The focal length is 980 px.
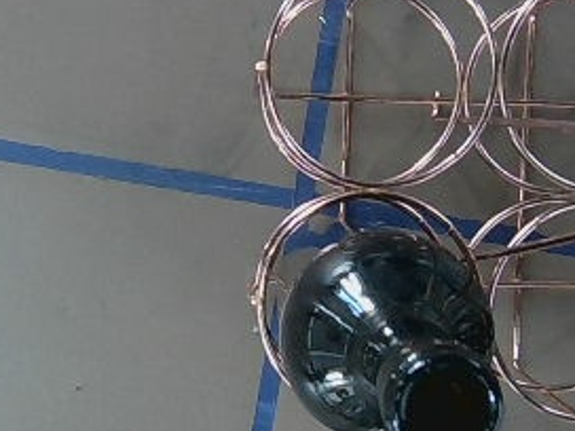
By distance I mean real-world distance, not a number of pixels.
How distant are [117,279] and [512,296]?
193mm

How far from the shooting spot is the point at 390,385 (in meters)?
0.23

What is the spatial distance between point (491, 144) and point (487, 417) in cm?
27.0

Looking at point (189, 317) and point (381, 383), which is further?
point (189, 317)

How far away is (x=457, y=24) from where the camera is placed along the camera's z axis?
474 millimetres

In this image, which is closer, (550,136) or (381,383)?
(381,383)

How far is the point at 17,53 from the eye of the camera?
1.533 feet

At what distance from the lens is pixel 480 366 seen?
22.5 cm

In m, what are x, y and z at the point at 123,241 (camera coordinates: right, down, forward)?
(-0.079, 0.013, 0.472)

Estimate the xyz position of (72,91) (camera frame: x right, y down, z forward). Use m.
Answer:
(-0.102, -0.059, 0.469)

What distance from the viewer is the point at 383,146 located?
0.47 m

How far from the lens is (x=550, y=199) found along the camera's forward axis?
448 mm

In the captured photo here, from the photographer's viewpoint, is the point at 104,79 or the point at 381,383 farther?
the point at 104,79

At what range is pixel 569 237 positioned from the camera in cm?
46.8

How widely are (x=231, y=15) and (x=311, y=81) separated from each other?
4.9cm

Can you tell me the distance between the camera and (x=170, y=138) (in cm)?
47.1

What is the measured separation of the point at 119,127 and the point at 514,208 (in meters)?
0.19

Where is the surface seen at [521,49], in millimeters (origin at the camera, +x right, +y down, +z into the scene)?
(112, -80, 474)

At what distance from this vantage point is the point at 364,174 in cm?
47.4

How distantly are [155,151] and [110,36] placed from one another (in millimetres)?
57

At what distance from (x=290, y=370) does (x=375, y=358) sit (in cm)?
4.4
